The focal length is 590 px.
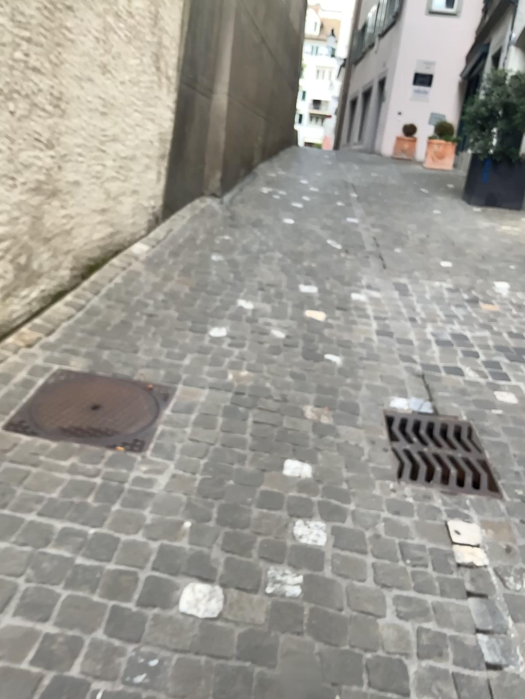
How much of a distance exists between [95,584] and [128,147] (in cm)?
291

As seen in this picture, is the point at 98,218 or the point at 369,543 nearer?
the point at 369,543

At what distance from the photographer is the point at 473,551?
1.80 meters

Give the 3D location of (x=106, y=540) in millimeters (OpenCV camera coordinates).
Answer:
(-424, 546, 1617)

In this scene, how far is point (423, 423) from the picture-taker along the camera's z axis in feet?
8.24

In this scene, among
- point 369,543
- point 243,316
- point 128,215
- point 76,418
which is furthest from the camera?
point 128,215

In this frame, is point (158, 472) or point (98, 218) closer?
point (158, 472)

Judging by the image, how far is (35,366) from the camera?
2486 mm

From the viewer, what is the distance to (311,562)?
5.42ft

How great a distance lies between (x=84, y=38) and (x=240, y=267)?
1639 millimetres

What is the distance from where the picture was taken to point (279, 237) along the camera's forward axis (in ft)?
15.8

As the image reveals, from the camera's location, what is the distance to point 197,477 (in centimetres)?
193

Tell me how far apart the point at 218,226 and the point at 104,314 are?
209 cm

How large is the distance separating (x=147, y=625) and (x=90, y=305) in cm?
199

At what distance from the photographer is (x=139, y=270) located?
364cm

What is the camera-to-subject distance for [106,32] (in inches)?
124

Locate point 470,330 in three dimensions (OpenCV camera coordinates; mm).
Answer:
(1221, -67, 3451)

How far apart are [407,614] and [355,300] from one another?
2.40 meters

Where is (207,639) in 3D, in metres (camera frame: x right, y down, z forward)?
(-0.13, 0.70, 1.39)

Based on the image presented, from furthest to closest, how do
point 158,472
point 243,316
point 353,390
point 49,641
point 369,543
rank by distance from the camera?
point 243,316
point 353,390
point 158,472
point 369,543
point 49,641

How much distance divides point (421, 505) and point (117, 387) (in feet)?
4.10

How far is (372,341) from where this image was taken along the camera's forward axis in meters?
3.18

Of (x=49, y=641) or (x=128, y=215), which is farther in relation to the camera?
(x=128, y=215)
